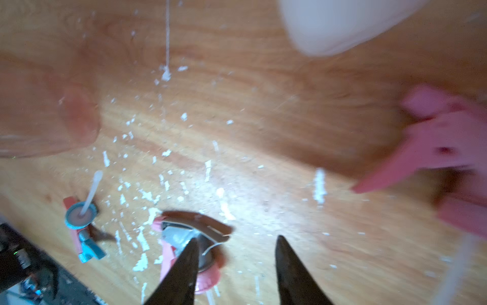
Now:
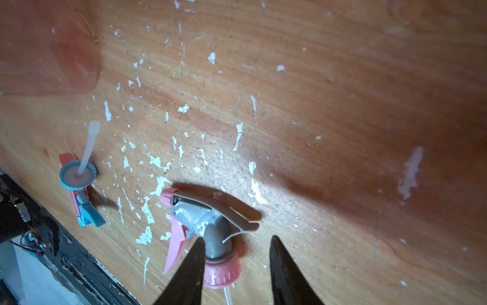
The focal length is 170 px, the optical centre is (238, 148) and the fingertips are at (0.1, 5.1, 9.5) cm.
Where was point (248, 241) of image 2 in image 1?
[225, 252]
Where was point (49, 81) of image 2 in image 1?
[56, 142]
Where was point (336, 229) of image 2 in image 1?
[284, 232]
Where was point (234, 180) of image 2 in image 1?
[209, 204]
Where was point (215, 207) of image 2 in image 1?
[196, 227]
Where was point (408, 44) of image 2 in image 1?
[300, 106]
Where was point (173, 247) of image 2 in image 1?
[164, 267]
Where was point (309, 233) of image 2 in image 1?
[266, 238]
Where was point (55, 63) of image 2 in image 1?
[62, 126]
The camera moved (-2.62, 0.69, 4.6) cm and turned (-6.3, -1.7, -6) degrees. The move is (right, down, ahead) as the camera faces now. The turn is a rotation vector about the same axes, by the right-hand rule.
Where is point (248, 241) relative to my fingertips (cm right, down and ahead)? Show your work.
In image 1: (225, 252)
Lens distortion: small
Without the rotation = (225, 252) rotated by (6.3, 1.7, 6) degrees = (221, 226)
Parallax in x = 221 - 248 = -27 px
Pixels from centre = 221 - 238 = -17 px
Depth = (focal length * move right - pixels from centre * move ahead) / parallax = (170 * (-2.62) - (-17) * 4.6) / (-27) = (-445.4 - (-78.2)) / (-27) = -367.2 / (-27) = 13.6 cm
Right of the camera ~ 0.9 cm
Down from the camera ~ 6.9 cm
From the fingertips = (right, down, depth) - fingertips = (0.9, 6.9, 13.6) - (0.1, 5.1, 9.5) = (0.8, 1.8, 4.1) cm
If I closed now, would that point be between the fingertips? no
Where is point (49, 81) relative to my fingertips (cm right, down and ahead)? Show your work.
In image 1: (56, 142)
Lens distortion: small, but non-square pixels can throw off triangulation
Depth by eye ~ 15.4 cm
Right of the camera ~ -17.2 cm
Down from the camera ~ -5.6 cm
From the fingertips = (right, down, depth) - fingertips = (-17.2, -5.6, 15.4) - (0.1, 5.1, 9.5) = (-17.3, -10.7, 5.9) cm
If I closed now, would that point be between the fingertips? no
